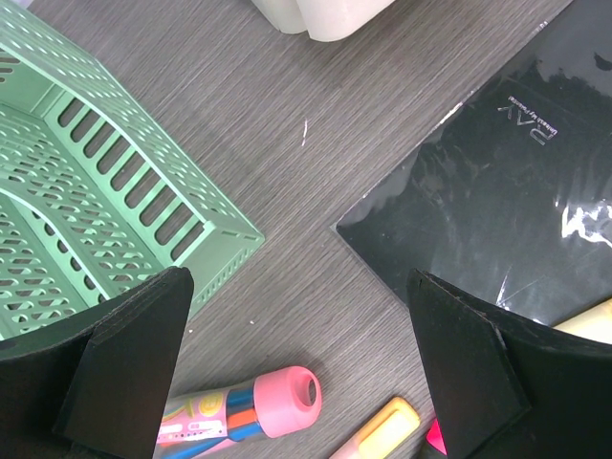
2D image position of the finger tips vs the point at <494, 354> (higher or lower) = higher
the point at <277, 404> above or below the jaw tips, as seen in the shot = below
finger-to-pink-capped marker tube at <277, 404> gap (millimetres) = 140
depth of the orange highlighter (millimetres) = 258
